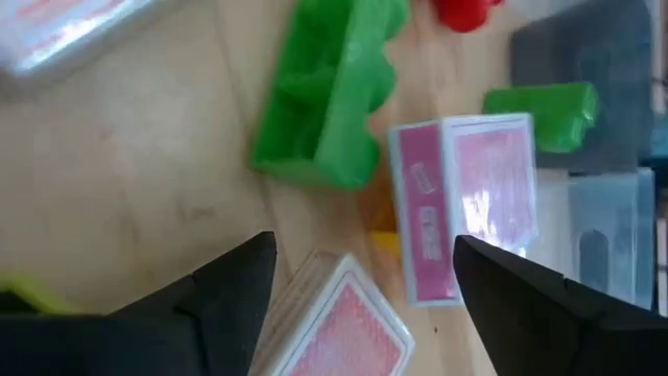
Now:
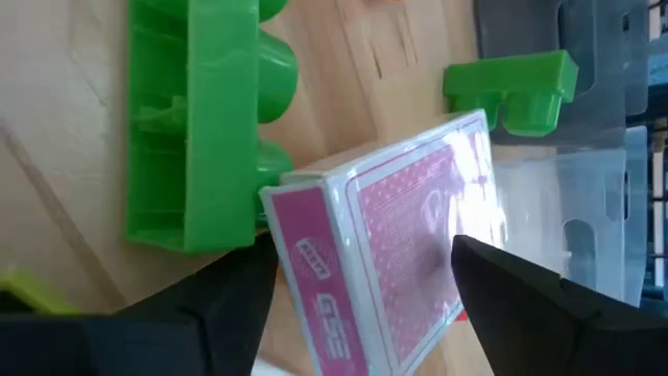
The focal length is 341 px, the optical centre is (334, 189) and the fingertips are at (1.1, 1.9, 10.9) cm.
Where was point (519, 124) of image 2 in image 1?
[548, 140]
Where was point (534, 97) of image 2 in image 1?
[562, 118]
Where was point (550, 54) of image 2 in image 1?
[577, 84]
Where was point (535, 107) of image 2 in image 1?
[563, 126]
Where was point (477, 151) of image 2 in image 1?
[522, 142]
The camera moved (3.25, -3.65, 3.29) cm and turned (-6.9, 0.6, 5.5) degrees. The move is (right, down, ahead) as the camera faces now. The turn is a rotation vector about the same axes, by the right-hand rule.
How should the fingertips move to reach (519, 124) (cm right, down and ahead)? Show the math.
Match in image 1: (548, 140)
Lens distortion: small
Without the rotation = (548, 140) rotated by (6.9, -0.6, -5.5) degrees = (541, 77)
Disparity in y = 77 - 124 = -47 px
Pixels from centre = 77 - 189 = -112 px
Depth = (focal length * move down - pixels from centre * move ahead) / disparity = (341 * (-3.65) - (-112) * 3.29) / (-47) = (-1244.65 - (-368.48)) / (-47) = -876.17 / (-47) = 18.6 cm
Right of the camera = (x - centre x) * depth / focal length = (519 - 334) * 18.6 / 341 = 10.1 cm
Down from the camera = (y - centre y) * depth / focal length = (124 - 189) * 18.6 / 341 = -3.5 cm
From the fingertips = (right, down, depth) - fingertips = (10.1, -3.5, 18.6) - (1.1, 1.9, 10.9) = (9.0, -5.4, 7.7) cm
Between the fingers? no
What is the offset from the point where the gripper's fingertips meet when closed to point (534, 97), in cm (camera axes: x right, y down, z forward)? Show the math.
Match in image 1: (562, 118)
Lens distortion: small
Without the rotation = (562, 118) rotated by (6.9, -0.6, -5.5) degrees = (555, 52)
Disparity in y = 52 - 97 = -45 px
Pixels from centre = 52 - 189 = -137 px
Depth = (focal length * move down - pixels from centre * move ahead) / disparity = (341 * (-3.65) - (-137) * 3.29) / (-45) = (-1244.65 - (-450.73)) / (-45) = -793.92 / (-45) = 17.6 cm
Right of the camera = (x - centre x) * depth / focal length = (534 - 334) * 17.6 / 341 = 10.3 cm
Down from the camera = (y - centre y) * depth / focal length = (97 - 189) * 17.6 / 341 = -4.7 cm
From the fingertips = (right, down, depth) - fingertips = (10.3, -4.7, 17.6) - (1.1, 1.9, 10.9) = (9.2, -6.6, 6.7) cm
Between the fingers? no
